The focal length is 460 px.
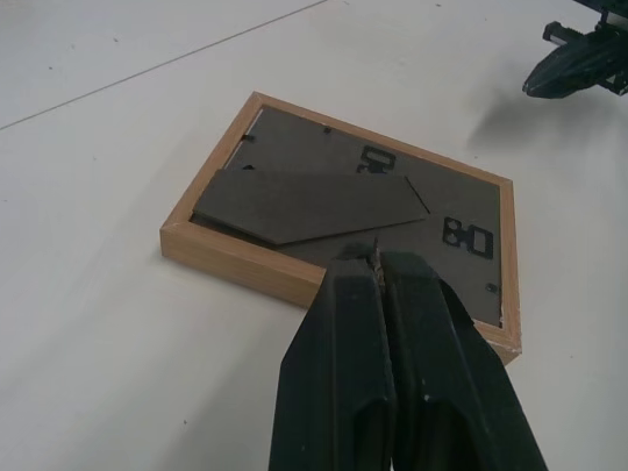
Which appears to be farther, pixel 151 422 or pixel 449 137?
pixel 449 137

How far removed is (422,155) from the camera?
25.2 cm

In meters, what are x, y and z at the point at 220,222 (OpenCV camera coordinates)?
(-0.039, -0.005, 0.195)

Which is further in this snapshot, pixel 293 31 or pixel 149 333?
pixel 293 31

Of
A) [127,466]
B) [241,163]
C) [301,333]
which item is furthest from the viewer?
[241,163]

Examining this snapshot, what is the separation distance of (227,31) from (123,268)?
0.21 metres

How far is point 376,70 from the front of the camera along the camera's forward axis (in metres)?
0.34

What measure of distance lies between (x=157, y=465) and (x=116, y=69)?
229 millimetres

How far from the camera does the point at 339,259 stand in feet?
0.26

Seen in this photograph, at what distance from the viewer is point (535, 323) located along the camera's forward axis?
0.22 meters

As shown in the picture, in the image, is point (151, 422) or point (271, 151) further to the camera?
point (271, 151)

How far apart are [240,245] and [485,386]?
0.14m

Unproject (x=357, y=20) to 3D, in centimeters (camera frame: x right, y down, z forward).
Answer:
(3.7, -18.4, 38.4)

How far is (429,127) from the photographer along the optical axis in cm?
30.7

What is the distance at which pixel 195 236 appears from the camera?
0.624ft

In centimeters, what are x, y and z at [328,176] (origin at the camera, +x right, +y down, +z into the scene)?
(0.7, -2.8, 21.9)

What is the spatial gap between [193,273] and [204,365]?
41 mm

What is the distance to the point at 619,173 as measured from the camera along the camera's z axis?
31.4cm

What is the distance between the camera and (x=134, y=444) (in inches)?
6.31

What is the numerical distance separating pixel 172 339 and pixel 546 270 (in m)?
0.19

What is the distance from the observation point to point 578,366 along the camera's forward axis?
0.21 metres

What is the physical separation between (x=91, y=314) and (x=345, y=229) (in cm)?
10.9

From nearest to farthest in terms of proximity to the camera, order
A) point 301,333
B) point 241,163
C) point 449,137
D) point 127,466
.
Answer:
1. point 301,333
2. point 127,466
3. point 241,163
4. point 449,137
